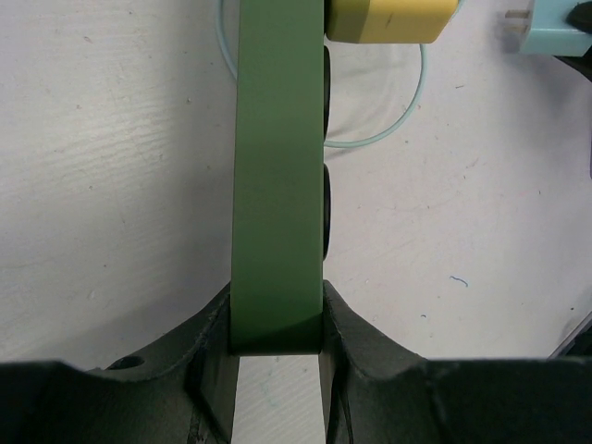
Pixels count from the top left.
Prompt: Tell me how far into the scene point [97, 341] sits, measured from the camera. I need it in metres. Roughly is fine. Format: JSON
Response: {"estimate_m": 0.15}

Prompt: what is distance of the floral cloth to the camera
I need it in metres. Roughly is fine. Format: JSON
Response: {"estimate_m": null}

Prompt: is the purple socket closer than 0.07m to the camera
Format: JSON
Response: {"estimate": null}

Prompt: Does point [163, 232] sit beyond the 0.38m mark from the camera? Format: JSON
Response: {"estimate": false}

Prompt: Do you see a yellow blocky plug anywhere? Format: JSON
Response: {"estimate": true}

